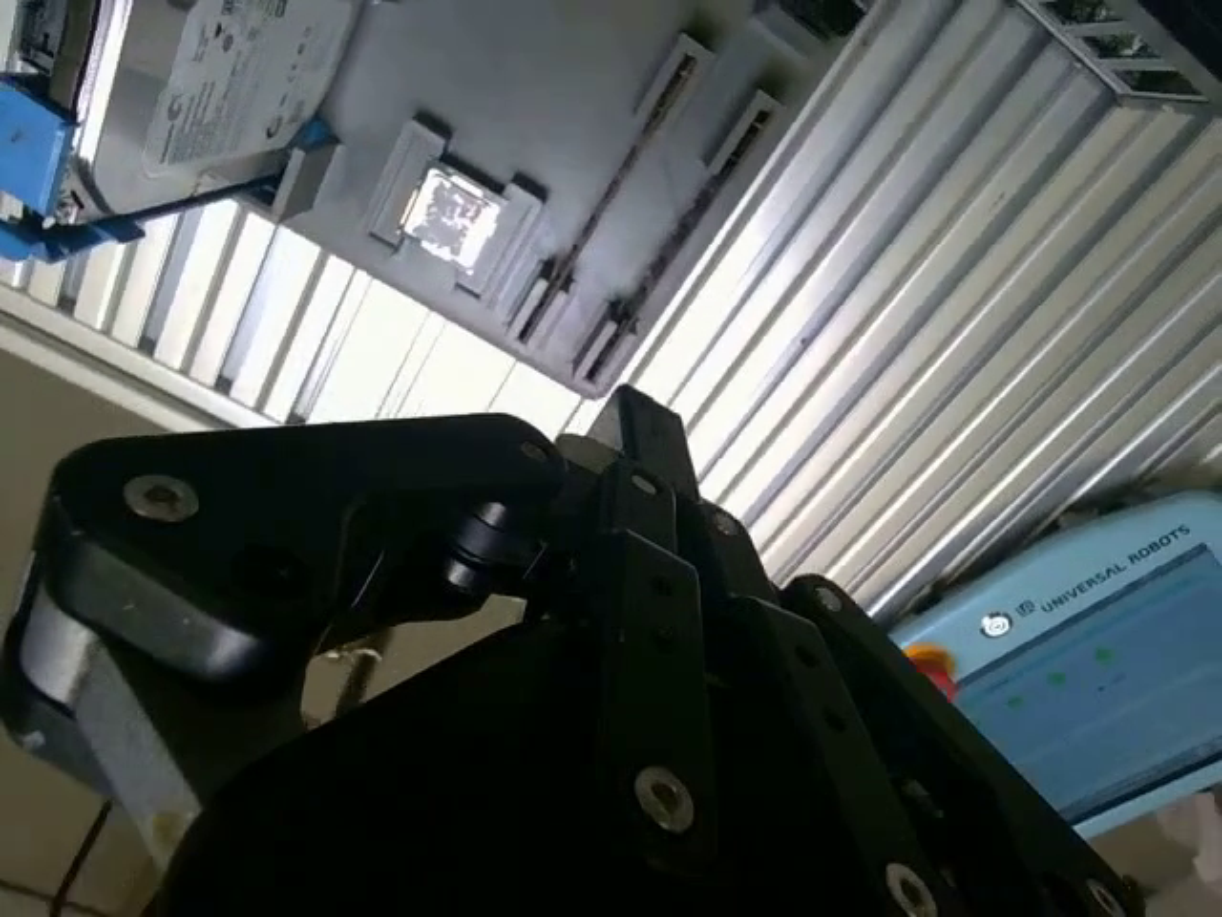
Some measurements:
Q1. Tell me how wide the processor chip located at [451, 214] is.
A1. Looks like 3.5 centimeters.

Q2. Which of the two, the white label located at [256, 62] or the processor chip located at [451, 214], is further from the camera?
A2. The processor chip, by depth.

